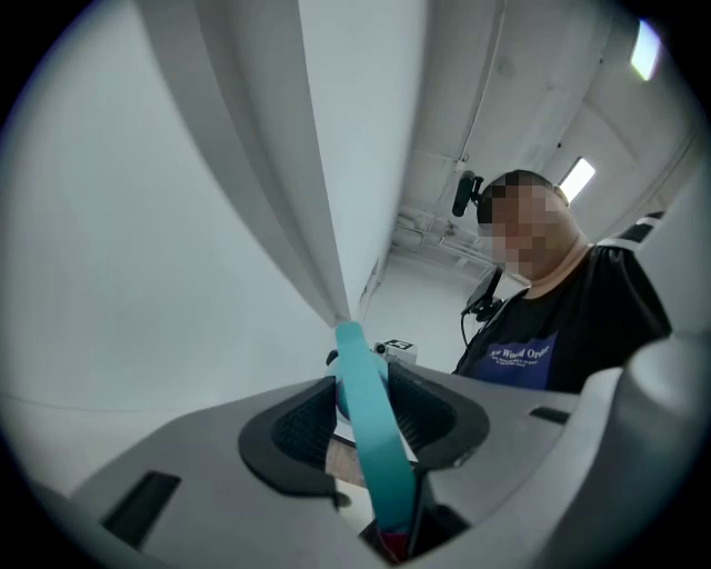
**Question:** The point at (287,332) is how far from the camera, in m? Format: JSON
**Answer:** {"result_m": 0.815}

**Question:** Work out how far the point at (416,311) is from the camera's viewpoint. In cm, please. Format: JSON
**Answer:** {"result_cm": 249.9}

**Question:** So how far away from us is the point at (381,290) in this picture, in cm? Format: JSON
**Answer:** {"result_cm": 266.1}

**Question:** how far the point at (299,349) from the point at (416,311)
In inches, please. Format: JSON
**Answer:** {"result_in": 76.4}

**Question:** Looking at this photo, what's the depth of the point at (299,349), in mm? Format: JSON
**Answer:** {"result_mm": 1050}

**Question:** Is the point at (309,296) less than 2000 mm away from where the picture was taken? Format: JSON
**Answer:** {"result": true}

